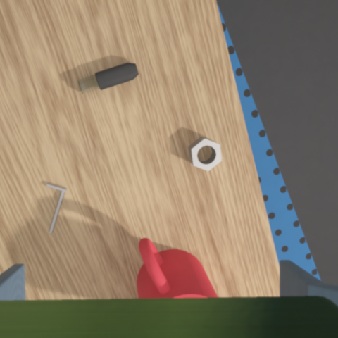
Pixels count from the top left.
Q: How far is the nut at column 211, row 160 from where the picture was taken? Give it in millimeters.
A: around 317 millimetres
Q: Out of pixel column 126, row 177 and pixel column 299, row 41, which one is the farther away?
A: pixel column 299, row 41
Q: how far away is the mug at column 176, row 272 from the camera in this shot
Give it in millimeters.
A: around 300 millimetres
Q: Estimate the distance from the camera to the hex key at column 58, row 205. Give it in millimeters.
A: around 309 millimetres
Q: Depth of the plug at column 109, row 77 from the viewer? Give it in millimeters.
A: around 284 millimetres
